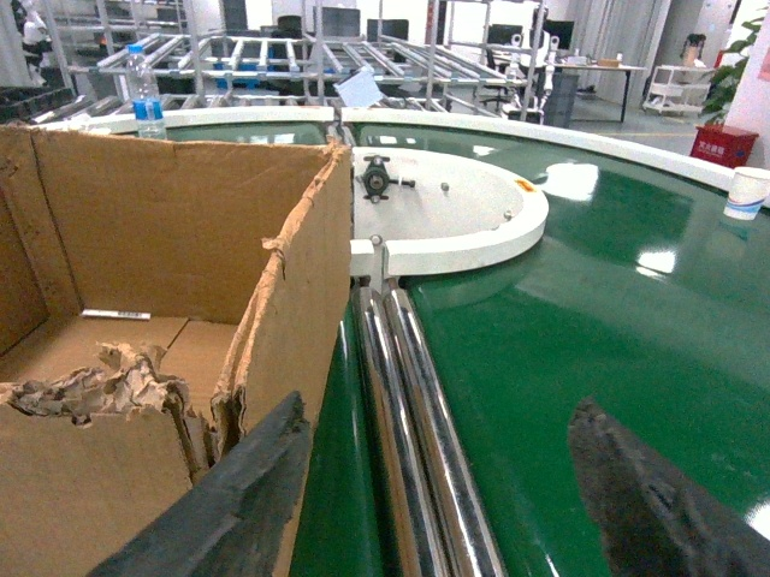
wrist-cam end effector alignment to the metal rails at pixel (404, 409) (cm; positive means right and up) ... [0, -23]
